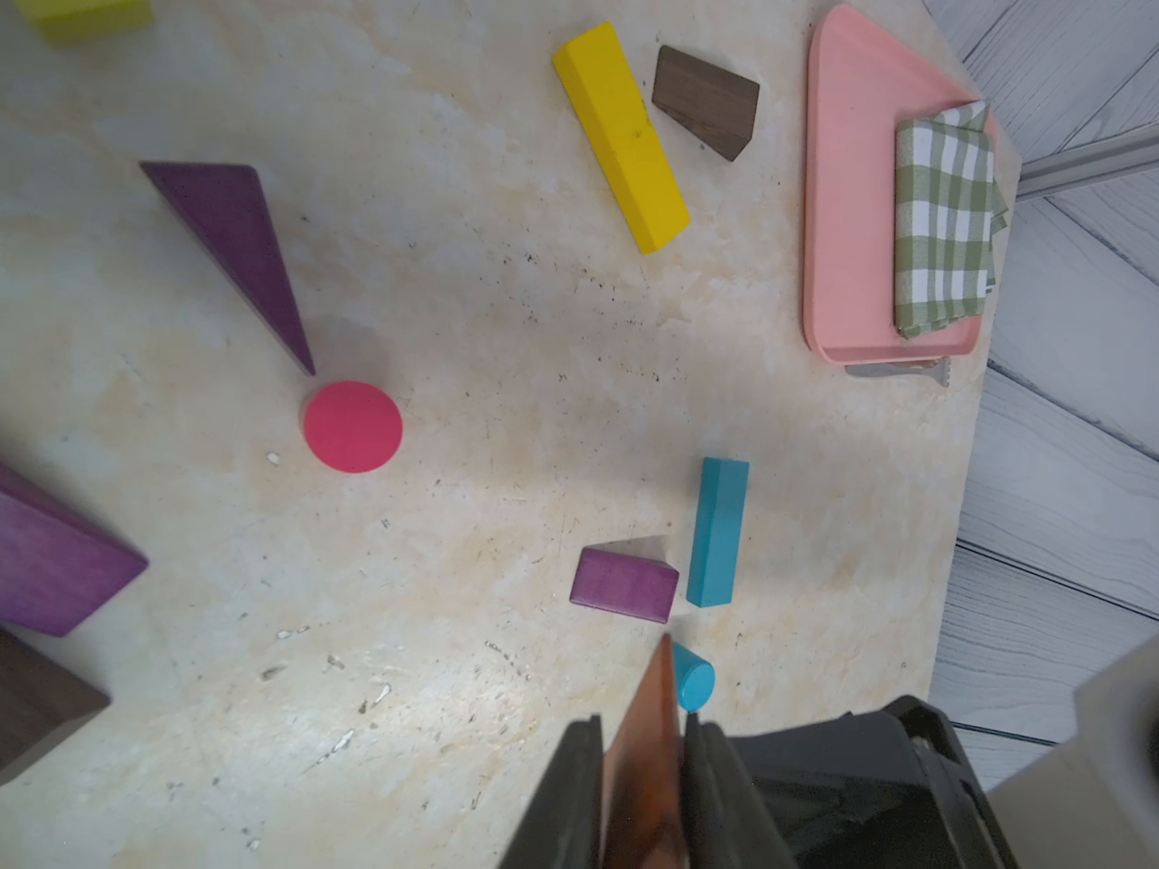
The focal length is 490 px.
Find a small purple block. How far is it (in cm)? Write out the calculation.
Location: (620, 584)
Endpoints: (575, 573), (674, 595)
Apparent size = sqrt((674 - 575)^2 + (595 - 573)^2) = 101 px
Physical size: about 6.0 cm
Distance from the camera = focal length * physical size / apparent size = 490 * 6.0 / 101 = 29.1 cm
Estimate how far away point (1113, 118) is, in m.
0.512
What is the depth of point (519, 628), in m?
0.250
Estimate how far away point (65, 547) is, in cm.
14.3
